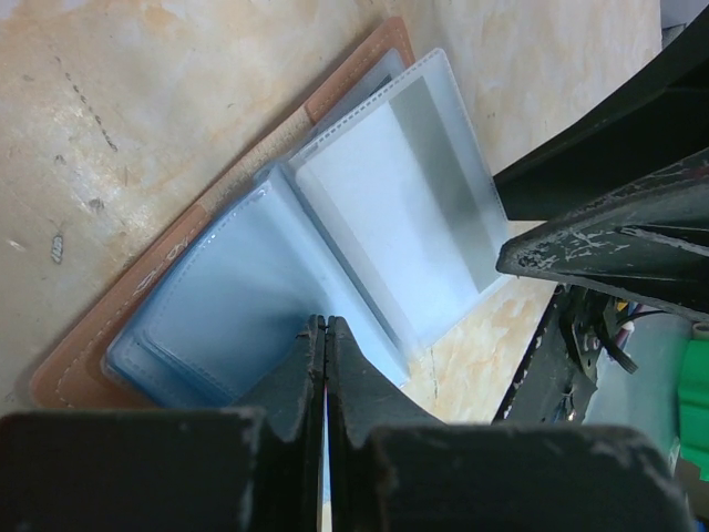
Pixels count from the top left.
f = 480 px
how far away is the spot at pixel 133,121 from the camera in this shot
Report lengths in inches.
4.3 inches.

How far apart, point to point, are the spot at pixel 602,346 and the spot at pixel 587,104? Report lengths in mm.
177 millimeters.

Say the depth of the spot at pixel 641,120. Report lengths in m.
0.157 meters.

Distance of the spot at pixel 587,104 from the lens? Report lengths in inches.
13.3 inches.

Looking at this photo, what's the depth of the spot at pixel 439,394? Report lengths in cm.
22.6 centimeters.

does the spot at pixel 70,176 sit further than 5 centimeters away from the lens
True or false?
True.

